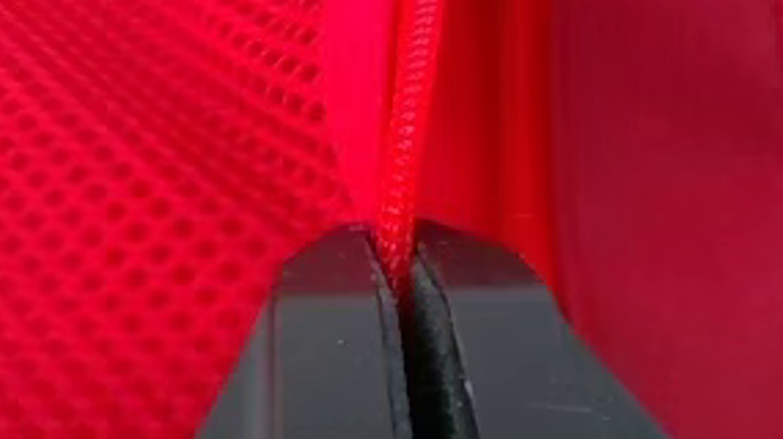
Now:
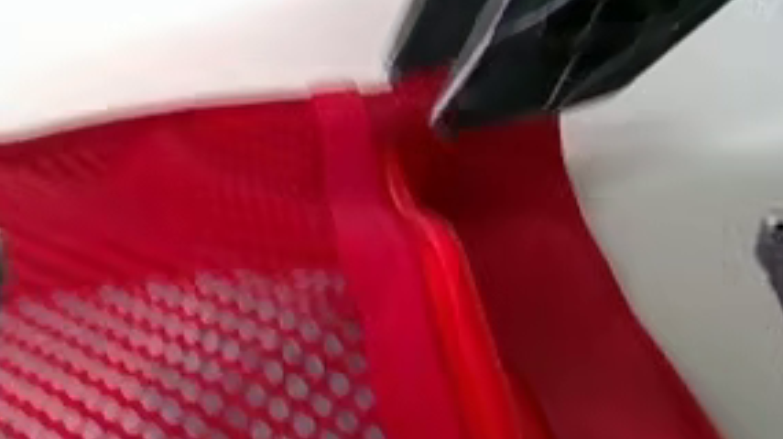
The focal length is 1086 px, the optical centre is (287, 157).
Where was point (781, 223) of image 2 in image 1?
on the gripper
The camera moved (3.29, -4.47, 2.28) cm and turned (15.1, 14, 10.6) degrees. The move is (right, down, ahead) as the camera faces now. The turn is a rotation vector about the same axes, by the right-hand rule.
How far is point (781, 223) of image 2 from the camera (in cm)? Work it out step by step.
Same point in image 1: it moves with the camera, so can't triangulate
Depth by eye ≈ 10.2 cm
